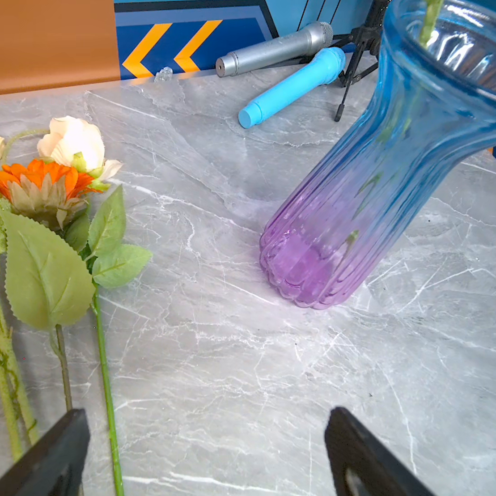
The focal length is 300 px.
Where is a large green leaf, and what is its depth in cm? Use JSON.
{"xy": [107, 229], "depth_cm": 27.0}
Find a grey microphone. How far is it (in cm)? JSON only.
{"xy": [304, 43], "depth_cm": 51.4}
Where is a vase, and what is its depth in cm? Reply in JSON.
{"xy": [468, 93], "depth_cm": 12.9}
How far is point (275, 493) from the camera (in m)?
0.23
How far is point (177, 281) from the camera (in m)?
0.30
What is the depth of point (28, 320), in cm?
24.7
